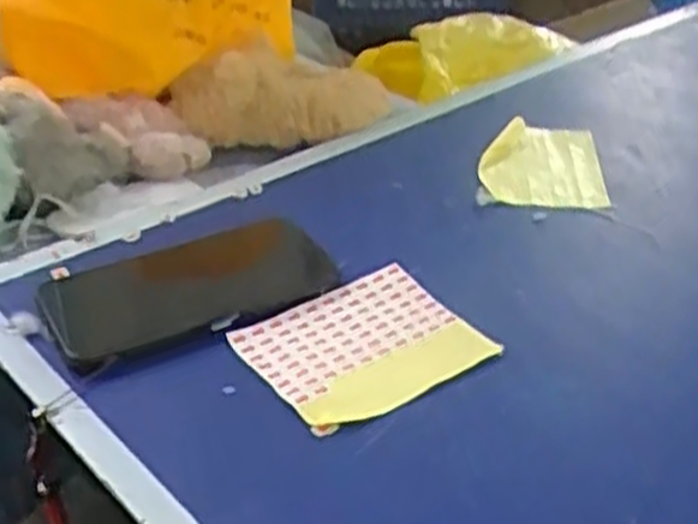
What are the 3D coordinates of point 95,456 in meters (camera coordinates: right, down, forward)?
(-0.122, 0.094, 0.463)

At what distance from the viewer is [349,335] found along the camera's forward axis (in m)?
0.532

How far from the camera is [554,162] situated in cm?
69.9

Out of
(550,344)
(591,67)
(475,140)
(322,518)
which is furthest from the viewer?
(591,67)

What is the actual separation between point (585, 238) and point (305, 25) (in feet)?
3.062

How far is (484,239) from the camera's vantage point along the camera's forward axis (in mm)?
627

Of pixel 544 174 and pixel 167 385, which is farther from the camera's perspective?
pixel 544 174

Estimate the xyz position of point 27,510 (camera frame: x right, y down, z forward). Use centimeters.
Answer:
(-21.5, 16.6, 64.4)

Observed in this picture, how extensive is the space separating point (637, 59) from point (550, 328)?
425mm

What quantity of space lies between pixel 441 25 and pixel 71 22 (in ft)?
1.844

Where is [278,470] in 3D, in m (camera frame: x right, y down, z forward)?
(-0.034, 0.100, 0.454)

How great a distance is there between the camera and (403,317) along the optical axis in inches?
21.52

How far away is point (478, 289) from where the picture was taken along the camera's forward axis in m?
0.572

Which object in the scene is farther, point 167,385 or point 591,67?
point 591,67

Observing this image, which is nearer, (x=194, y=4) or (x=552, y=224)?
(x=552, y=224)

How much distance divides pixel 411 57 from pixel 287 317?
30.74 inches

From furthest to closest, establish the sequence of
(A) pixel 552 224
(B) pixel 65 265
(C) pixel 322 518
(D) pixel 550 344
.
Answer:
(A) pixel 552 224
(B) pixel 65 265
(D) pixel 550 344
(C) pixel 322 518

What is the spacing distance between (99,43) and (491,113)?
326 millimetres

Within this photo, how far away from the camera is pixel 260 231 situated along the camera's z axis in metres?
0.588

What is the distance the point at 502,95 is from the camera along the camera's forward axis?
0.781 metres

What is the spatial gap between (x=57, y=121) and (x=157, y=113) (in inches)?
4.25

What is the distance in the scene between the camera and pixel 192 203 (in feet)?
2.165

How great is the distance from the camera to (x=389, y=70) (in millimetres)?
1266
